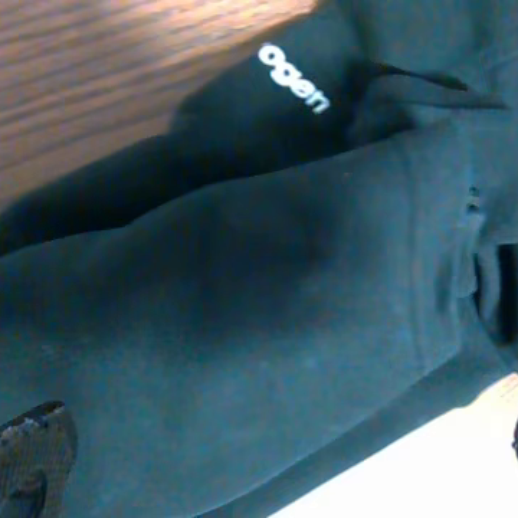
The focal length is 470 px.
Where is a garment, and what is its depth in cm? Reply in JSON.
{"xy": [386, 235], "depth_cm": 15.6}
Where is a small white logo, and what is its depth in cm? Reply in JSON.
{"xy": [287, 76], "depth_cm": 18.1}
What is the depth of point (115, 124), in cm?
17.8
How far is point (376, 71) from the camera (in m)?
0.192
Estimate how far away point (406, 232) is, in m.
0.158
